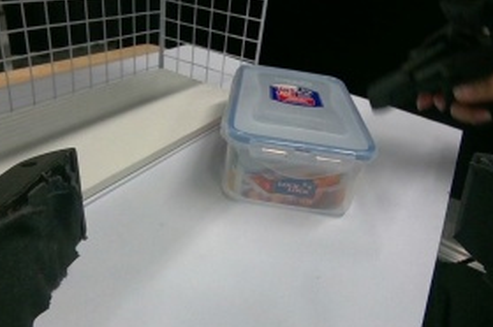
Q: what is distance of the red-and-blue label near (289, 94) to the camera
(in centimeters) Number only.
A: 37.8
Q: I want to know how far the container near (294, 132) is from the red-and-blue label near (289, 94). (in centimeters) Number only.
A: 7.9
Q: Would you say the container is wider than 5 centimeters?
A: yes
Q: Estimate depth: the container. (in centimeters) Number only.
A: 31.2
